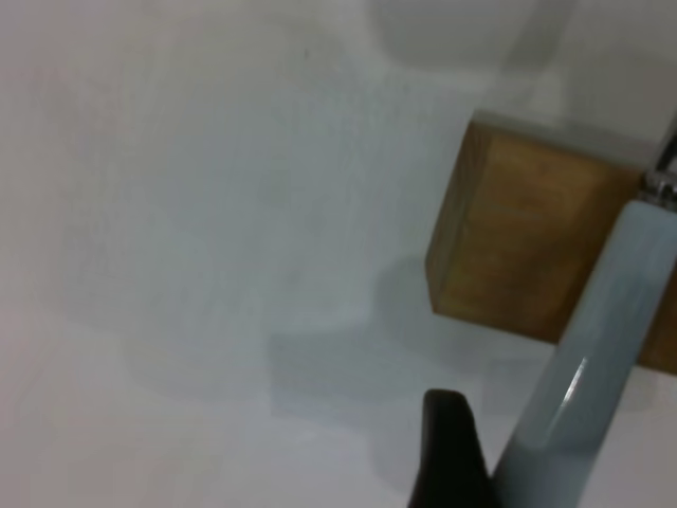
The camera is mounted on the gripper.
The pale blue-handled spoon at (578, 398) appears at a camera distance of 10 centimetres.
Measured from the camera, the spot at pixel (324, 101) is 14 centimetres away.
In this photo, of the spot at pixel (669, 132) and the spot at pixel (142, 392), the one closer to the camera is the spot at pixel (669, 132).
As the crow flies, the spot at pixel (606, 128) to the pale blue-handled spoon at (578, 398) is 6 centimetres.
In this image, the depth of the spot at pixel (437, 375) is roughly 15 centimetres.
